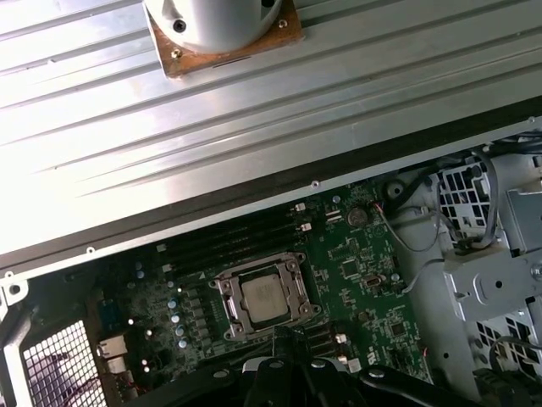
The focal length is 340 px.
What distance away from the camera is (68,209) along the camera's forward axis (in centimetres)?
36.2

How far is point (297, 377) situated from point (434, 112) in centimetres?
34.2

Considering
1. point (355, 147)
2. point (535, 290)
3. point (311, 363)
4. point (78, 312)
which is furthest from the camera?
point (355, 147)

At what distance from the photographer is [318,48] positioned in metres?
0.371

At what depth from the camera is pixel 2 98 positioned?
365 millimetres

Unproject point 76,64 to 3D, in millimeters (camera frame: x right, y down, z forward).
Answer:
(-215, -157, 366)

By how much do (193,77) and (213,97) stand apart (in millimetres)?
32

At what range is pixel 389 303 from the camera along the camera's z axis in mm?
345

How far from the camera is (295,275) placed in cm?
33.9

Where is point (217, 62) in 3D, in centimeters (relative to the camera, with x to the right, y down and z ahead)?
(-5.9, -15.8, 36.5)

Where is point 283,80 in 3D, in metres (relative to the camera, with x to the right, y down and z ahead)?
(0.013, -0.138, 0.367)

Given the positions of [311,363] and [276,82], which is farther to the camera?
[276,82]

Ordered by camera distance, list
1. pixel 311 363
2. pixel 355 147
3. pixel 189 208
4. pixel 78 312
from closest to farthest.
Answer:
pixel 311 363
pixel 189 208
pixel 78 312
pixel 355 147

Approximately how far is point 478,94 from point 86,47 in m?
0.433

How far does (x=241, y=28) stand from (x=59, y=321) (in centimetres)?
31.7

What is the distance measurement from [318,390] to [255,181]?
123 millimetres

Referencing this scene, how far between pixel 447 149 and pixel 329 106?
185mm

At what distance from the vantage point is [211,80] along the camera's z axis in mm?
367

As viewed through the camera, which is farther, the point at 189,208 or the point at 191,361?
the point at 191,361

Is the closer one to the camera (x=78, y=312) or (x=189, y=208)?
(x=189, y=208)

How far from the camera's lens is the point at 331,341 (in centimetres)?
33.7

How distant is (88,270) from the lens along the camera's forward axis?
28.6 centimetres

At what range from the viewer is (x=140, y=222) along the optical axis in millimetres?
195
